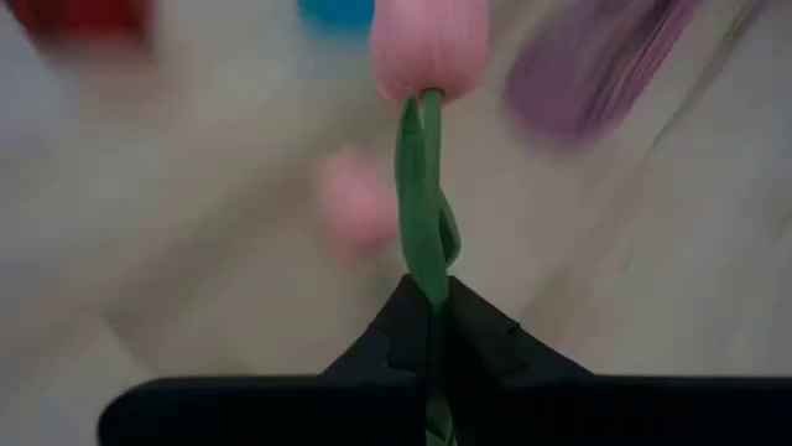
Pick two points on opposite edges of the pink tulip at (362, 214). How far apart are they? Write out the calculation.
Real size ≈ 5.6 cm
Endpoints: (336, 154), (379, 253)
Apparent size = √((379 − 336)² + (253 − 154)²) = 108 px
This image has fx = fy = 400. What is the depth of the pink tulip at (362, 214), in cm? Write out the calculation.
Distance = focal length × real size / apparent size = 400 × 5.6 / 108 = 20.7 cm
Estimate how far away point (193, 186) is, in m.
0.19
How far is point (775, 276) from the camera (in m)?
0.22
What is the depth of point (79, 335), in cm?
16.2
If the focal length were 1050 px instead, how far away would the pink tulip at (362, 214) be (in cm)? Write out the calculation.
Distance = focal length × real size / apparent size = 1050 × 5.6 / 108 = 54.4 cm
